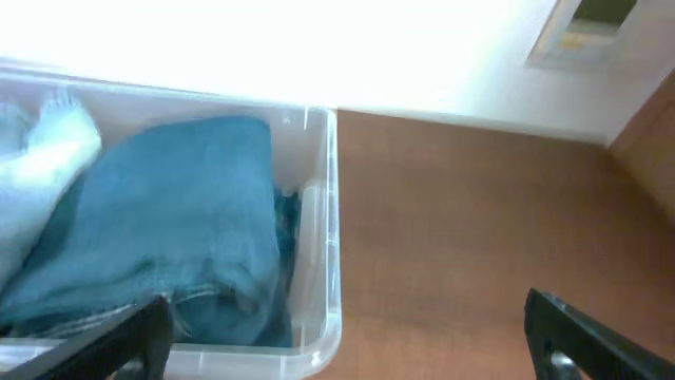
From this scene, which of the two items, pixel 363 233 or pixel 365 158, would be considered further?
pixel 365 158

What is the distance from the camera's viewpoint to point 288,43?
580 mm

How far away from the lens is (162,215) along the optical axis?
0.812 ft

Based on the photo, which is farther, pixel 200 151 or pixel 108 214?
pixel 200 151

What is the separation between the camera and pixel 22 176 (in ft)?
0.877

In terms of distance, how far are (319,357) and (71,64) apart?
728 mm

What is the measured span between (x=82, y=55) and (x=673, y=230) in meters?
1.011

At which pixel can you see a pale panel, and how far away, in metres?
[591,25], 0.516 metres

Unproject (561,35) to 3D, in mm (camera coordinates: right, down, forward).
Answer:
(355, -240, 530)

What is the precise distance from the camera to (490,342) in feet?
1.129

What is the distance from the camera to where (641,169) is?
58.9cm

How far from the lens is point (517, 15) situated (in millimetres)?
526

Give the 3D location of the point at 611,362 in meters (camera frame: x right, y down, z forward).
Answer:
(0.050, 0.031, 0.061)

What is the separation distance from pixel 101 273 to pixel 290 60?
482mm

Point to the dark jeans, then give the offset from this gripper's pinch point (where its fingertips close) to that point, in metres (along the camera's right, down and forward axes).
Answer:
[168,221], offset (-0.118, -0.012, 0.147)

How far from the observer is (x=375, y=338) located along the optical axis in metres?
0.334

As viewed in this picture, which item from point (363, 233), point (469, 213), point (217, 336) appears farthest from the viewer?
point (469, 213)

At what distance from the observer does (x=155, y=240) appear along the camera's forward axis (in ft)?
0.745

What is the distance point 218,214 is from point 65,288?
0.103 meters
